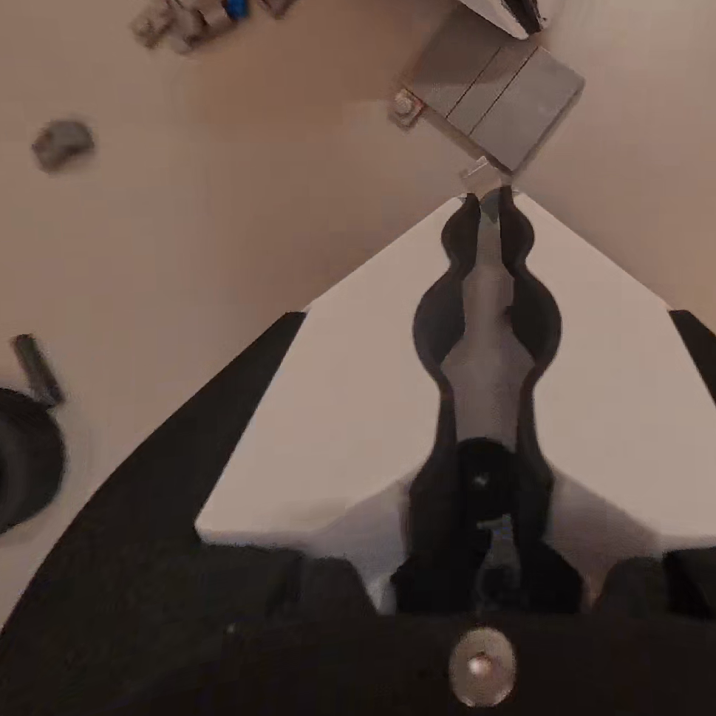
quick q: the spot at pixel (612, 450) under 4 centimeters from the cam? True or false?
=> false
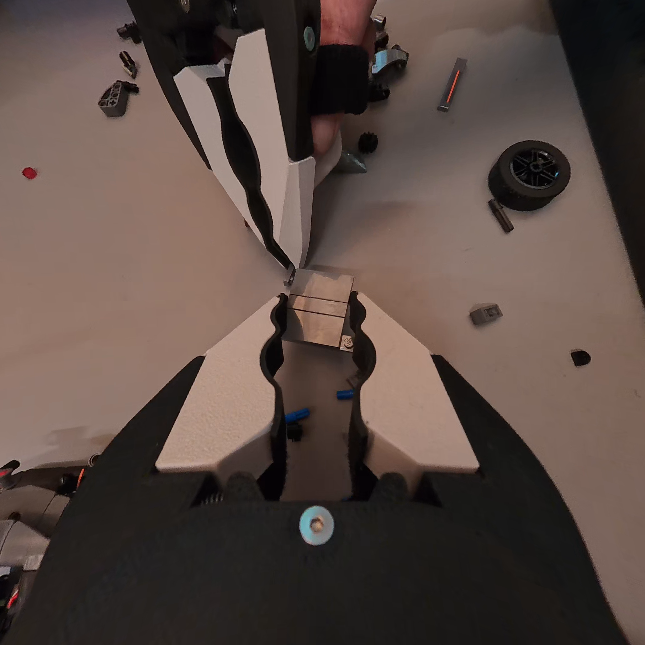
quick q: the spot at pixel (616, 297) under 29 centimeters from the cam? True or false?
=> true
